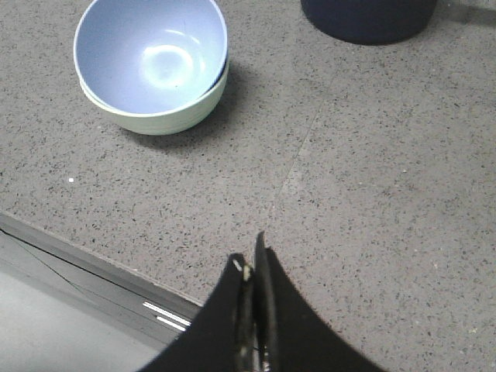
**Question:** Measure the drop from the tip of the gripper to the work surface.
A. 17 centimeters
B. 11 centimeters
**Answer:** A. 17 centimeters

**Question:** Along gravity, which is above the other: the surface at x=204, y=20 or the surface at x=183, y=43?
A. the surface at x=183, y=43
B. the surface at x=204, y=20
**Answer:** B. the surface at x=204, y=20

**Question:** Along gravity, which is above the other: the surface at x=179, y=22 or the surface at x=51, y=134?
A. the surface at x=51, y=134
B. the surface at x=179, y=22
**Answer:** B. the surface at x=179, y=22

